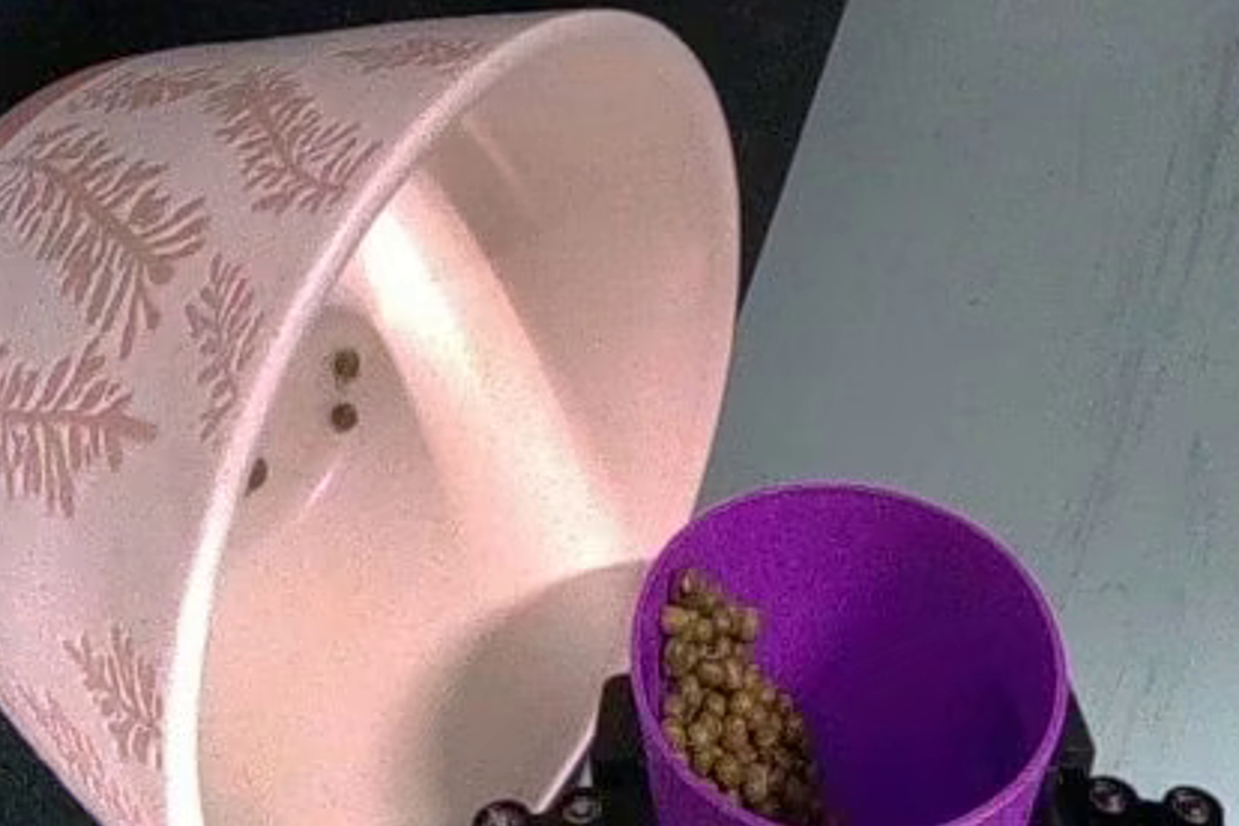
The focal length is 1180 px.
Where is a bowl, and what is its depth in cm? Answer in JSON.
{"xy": [97, 339], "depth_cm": 12.6}
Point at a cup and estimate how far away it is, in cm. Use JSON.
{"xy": [839, 716], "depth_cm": 16.6}
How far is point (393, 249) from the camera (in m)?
0.22
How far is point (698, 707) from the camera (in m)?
0.16
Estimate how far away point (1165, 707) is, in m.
0.67
